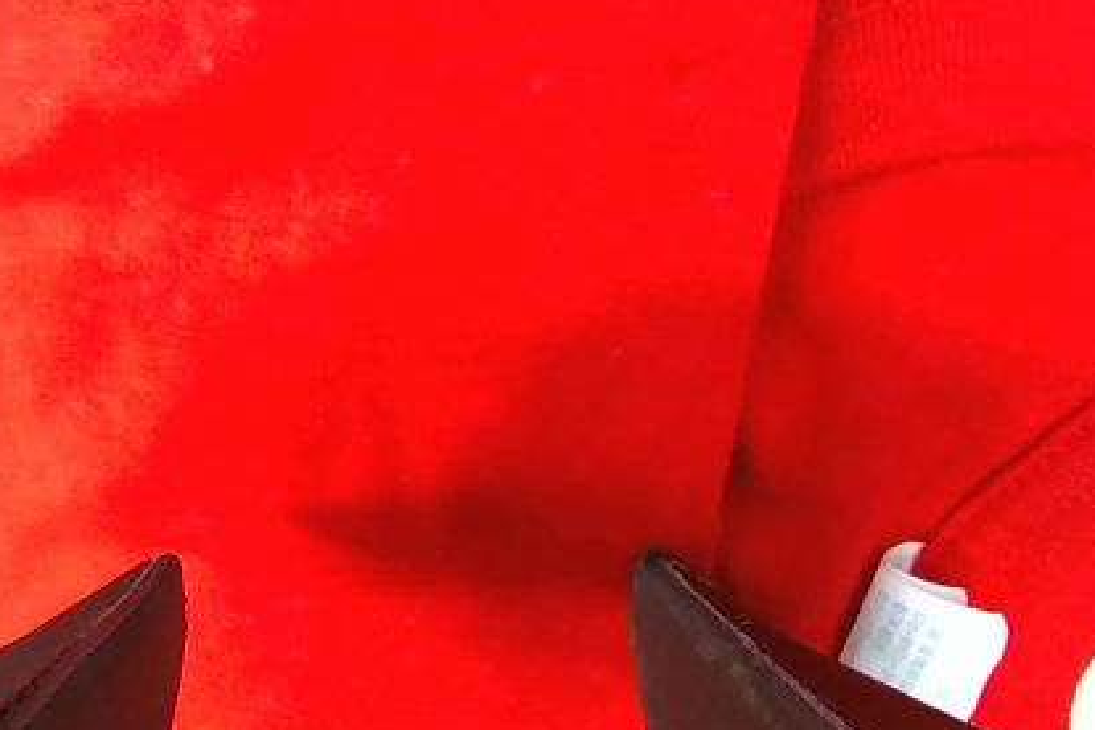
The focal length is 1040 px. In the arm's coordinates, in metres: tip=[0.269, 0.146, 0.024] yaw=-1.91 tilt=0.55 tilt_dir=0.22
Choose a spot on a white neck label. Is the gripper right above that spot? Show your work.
White neck label: at (924, 630)
Where the gripper would land: (430, 547)
Offset right in the picture ≈ 0.069 m
Offset up in the picture ≈ 0.001 m
Picture right, in the arm's axes = (cos(yaw), sin(yaw)) = (cos(-1.91), sin(-1.91)) = (-0.333, -0.943)
Picture up, in the arm's axes = (-sin(yaw), cos(yaw)) = (0.943, -0.333)
Move = offset right × picture right + offset up × picture up = 0.069 × (-0.333, -0.943) + 0.001 × (0.943, -0.333) = (-0.022, -0.065) m
Target = tip + move = (0.269, 0.146) + (-0.022, -0.065) = (0.247, 0.081) m
Distance to move = √((-0.022)² + (-0.065)²) = 0.069 m
Lined up (within 0.02 m)? 0.069 ≥ 0.02, so no
